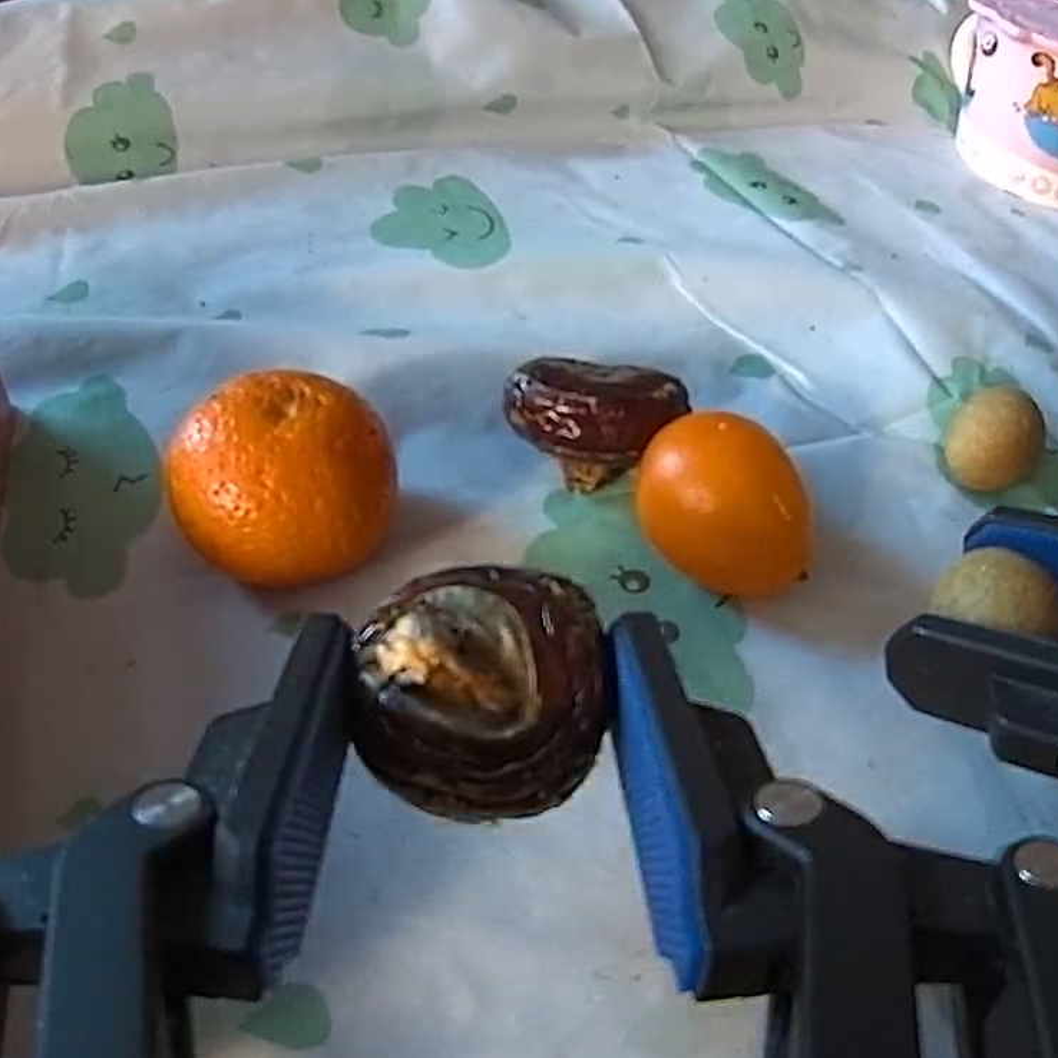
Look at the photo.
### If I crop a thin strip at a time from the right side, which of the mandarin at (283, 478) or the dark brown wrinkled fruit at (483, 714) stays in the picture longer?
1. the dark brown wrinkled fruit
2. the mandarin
2

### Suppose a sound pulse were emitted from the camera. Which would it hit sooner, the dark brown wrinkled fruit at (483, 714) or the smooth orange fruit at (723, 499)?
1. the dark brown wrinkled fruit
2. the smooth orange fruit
1

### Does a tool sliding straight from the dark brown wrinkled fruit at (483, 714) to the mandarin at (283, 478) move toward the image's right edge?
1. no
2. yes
1

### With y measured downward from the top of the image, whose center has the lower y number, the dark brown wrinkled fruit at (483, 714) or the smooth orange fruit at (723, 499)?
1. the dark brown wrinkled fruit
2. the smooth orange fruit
2

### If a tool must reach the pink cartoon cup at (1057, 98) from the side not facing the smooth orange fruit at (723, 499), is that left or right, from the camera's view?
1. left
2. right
2

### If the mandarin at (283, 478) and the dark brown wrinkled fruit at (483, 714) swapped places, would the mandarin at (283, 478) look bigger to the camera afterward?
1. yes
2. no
1

